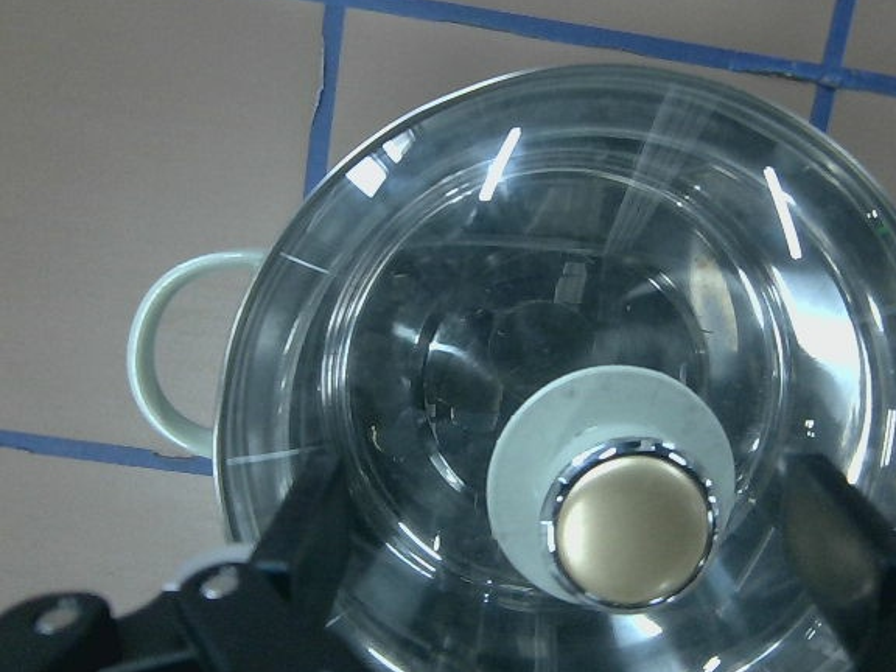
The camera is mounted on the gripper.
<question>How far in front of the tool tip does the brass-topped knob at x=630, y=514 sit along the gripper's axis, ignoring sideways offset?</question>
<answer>About 1.0 centimeters.</answer>
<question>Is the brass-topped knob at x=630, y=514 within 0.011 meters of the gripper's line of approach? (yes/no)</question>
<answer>No</answer>
